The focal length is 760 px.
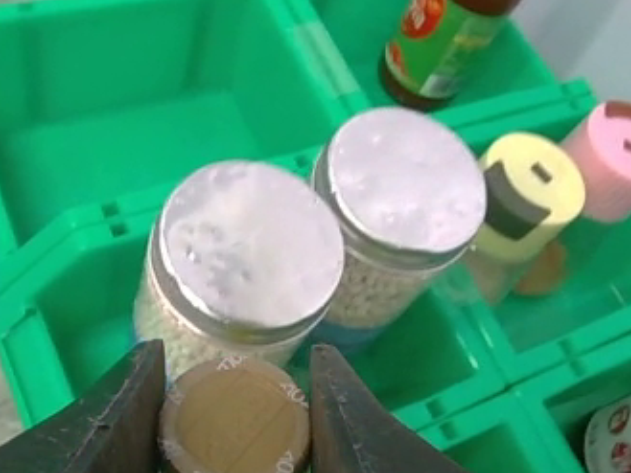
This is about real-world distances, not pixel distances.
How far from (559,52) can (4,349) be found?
0.39m

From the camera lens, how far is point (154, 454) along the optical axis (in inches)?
5.24

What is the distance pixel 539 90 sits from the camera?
400 millimetres

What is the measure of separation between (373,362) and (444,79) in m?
0.18

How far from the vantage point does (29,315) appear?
29.8 cm

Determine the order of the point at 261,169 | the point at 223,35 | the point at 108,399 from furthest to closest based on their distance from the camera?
1. the point at 223,35
2. the point at 261,169
3. the point at 108,399

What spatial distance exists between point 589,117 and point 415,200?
0.15m

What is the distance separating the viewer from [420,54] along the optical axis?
0.44 meters

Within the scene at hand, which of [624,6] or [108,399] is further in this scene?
[624,6]

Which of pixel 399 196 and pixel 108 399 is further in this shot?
pixel 399 196

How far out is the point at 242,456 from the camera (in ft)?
0.43

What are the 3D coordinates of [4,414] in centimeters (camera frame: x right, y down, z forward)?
(-13.7, 7.9, 31.9)

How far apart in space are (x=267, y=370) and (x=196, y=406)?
0.049 feet

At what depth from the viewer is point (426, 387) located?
33.8 cm

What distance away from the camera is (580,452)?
0.37 meters

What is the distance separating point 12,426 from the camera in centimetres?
31.8

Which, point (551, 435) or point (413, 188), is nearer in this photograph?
point (413, 188)

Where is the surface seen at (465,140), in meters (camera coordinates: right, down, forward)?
(0.071, -0.045, 0.368)

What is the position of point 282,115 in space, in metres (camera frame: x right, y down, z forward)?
(-0.017, -0.062, 0.394)

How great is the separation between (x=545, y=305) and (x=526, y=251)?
4.33 inches

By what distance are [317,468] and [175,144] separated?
313 mm

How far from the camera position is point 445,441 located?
0.29 m

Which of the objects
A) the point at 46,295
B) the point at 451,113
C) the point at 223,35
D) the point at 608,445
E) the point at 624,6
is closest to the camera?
the point at 46,295
